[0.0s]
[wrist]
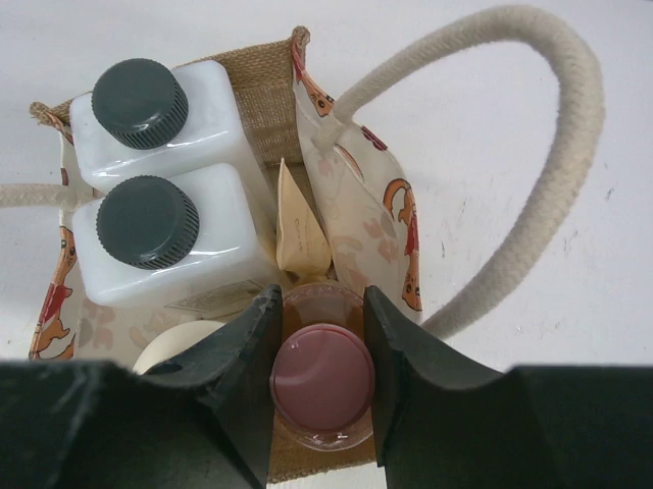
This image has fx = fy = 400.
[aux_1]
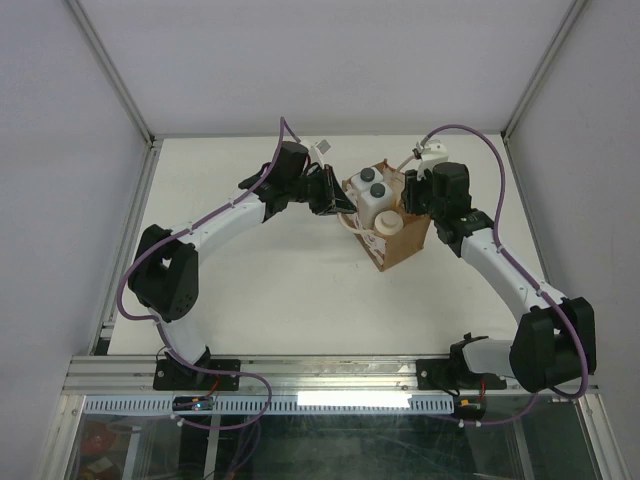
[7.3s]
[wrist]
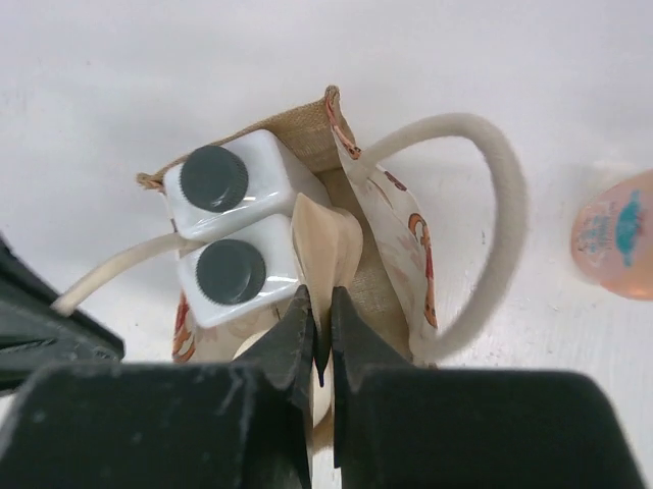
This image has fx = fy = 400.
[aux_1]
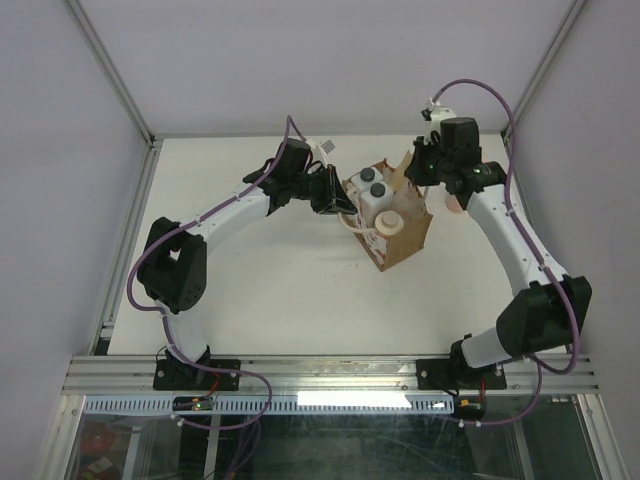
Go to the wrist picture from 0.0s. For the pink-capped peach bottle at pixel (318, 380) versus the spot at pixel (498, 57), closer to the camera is the pink-capped peach bottle at pixel (318, 380).
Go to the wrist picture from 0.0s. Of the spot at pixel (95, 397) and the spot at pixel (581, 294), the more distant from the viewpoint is the spot at pixel (581, 294).
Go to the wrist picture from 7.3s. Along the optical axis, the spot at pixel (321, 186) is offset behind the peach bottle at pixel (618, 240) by 9.5 cm.
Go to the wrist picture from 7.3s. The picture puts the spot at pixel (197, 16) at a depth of 42.7 cm.
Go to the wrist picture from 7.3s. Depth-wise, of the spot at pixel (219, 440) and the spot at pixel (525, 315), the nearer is the spot at pixel (219, 440).
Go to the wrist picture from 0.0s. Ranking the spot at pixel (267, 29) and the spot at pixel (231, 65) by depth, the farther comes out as the spot at pixel (267, 29).
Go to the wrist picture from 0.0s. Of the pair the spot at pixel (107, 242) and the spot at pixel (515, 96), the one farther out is the spot at pixel (515, 96).
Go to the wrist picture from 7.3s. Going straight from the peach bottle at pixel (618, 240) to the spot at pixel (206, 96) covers 38.9 cm.
